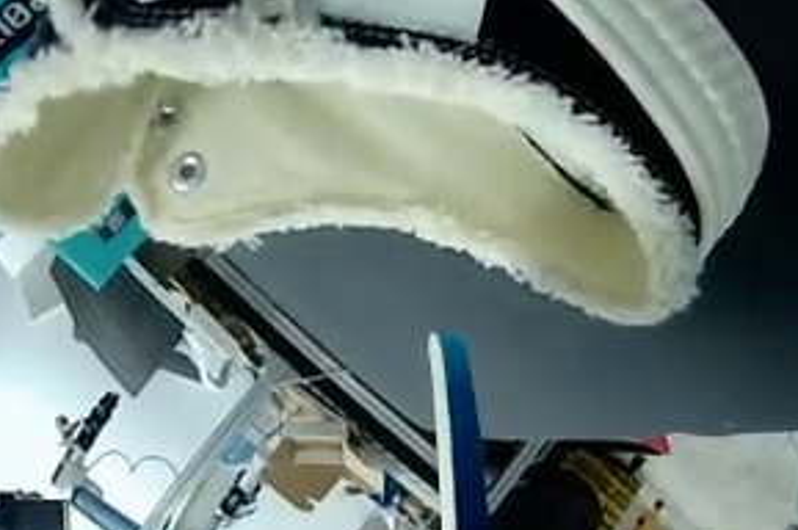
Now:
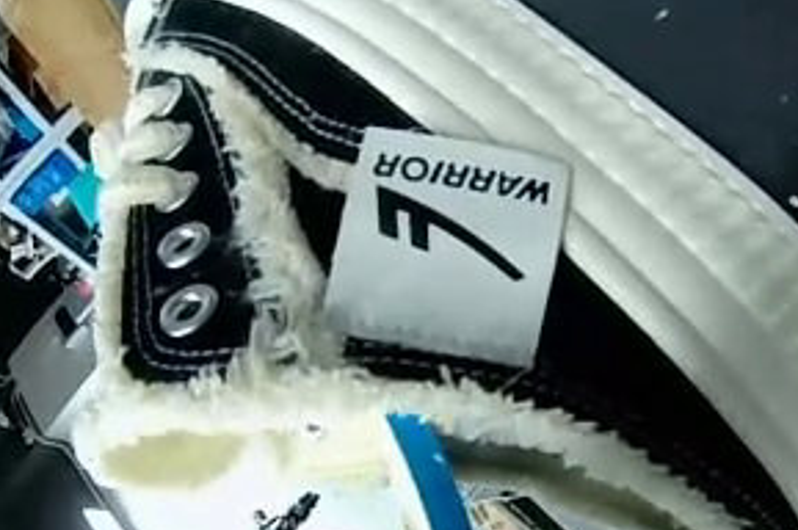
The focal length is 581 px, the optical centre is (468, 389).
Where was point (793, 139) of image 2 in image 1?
out of view
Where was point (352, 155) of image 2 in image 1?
out of view
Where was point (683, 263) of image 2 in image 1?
out of view
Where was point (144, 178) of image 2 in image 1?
out of view
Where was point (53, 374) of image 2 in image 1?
out of view
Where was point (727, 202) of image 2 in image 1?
out of view
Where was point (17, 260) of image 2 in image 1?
out of view
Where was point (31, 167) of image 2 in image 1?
out of view
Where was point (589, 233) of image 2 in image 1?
out of view
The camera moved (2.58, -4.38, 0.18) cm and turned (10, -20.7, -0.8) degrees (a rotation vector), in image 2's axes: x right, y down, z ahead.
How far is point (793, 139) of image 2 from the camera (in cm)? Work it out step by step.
Same point in image 1: out of view, so can't triangulate
Depth by eye ≈ 7.6 cm
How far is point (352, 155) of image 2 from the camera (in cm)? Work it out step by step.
Same point in image 1: out of view, so can't triangulate
Depth by eye ≈ 9.9 cm
